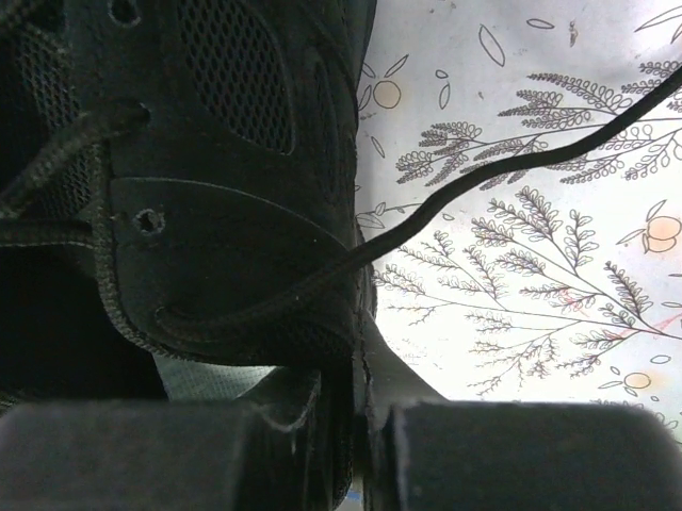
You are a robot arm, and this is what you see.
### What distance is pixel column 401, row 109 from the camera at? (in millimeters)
That's 153 mm.

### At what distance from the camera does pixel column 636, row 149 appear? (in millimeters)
I'd estimate 137 mm.

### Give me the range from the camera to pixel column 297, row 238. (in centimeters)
Approximately 8.9 cm.

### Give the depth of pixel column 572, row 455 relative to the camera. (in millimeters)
Looks like 31 mm.

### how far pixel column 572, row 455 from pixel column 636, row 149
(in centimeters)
That's roughly 13.6 cm.

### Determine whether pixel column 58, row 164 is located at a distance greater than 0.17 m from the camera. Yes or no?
No.

